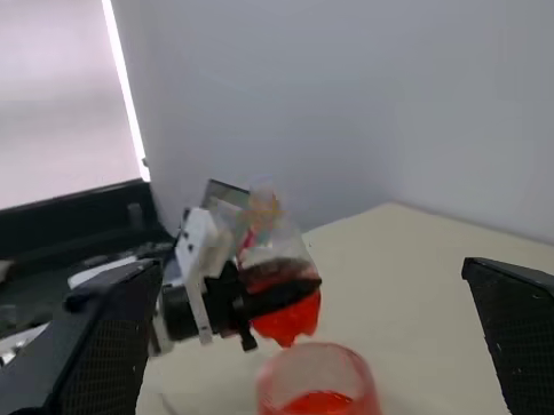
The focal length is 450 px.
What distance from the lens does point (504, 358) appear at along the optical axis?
8.7 cm

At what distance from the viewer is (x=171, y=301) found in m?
0.36

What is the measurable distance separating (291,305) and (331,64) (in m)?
0.73

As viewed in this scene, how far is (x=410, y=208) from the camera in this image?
0.88 m

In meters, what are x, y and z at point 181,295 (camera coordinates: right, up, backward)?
(-0.077, -0.071, -0.359)

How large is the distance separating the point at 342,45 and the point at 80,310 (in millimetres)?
953

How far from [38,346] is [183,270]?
28.8 cm

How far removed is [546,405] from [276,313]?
0.33 m

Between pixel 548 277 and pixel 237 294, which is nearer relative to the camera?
pixel 548 277

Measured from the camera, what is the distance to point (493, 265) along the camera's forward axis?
0.09 meters

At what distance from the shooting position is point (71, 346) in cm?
6.3

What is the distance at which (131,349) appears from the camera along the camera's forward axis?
0.08 meters

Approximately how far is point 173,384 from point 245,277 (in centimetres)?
18.1

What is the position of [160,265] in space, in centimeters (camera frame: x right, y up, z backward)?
(-2.7, -1.3, -10.3)

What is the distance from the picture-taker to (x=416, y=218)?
32.20 inches

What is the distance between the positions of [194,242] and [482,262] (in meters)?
0.27

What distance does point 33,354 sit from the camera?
6.2cm

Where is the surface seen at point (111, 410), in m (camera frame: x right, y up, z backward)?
(-0.027, -0.033, -0.071)

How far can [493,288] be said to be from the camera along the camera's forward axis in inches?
3.61
